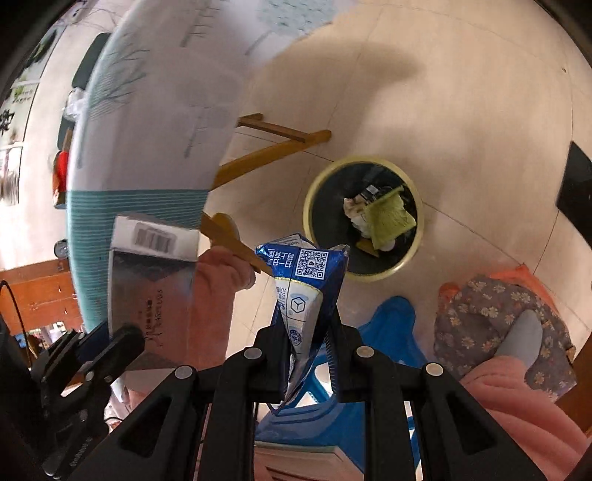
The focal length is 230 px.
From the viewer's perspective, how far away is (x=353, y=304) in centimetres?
78.3

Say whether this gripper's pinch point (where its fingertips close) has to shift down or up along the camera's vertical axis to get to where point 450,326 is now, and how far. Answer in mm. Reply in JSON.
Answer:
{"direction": "down", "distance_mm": 108}

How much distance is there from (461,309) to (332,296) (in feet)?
1.407

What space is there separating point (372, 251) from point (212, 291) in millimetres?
454

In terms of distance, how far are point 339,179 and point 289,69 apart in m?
0.671

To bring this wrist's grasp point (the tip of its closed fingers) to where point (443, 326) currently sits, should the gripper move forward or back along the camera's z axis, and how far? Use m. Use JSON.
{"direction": "forward", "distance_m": 0.255}

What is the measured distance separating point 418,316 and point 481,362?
0.384 metres

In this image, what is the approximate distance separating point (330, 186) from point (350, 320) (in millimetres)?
494

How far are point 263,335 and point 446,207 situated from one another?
0.694 metres

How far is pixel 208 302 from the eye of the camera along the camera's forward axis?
1.729 ft

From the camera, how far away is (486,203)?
1.691 feet

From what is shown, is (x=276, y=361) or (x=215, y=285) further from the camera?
(x=215, y=285)

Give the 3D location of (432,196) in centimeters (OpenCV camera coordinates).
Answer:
(39.3, -17.8, 60.4)

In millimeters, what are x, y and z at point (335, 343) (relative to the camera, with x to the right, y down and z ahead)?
(12, 37, 87)

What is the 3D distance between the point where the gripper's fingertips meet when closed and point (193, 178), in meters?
0.250

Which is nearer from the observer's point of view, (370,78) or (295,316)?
(295,316)

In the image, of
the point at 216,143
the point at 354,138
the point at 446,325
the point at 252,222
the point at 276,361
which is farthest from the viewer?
the point at 252,222

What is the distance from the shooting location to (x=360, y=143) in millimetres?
686

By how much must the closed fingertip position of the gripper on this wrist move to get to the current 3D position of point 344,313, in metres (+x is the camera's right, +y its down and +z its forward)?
(0.145, 0.185, 0.678)

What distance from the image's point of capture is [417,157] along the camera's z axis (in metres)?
0.604

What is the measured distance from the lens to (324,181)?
524mm

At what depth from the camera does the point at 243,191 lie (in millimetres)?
968

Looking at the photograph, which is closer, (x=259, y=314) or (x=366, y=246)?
(x=366, y=246)

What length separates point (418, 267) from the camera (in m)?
0.658

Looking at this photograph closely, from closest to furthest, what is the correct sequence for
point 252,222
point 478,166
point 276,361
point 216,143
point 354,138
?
point 276,361, point 216,143, point 478,166, point 354,138, point 252,222

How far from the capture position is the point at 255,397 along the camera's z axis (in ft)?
0.215

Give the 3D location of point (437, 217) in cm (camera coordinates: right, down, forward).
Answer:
(40.8, -11.4, 60.6)
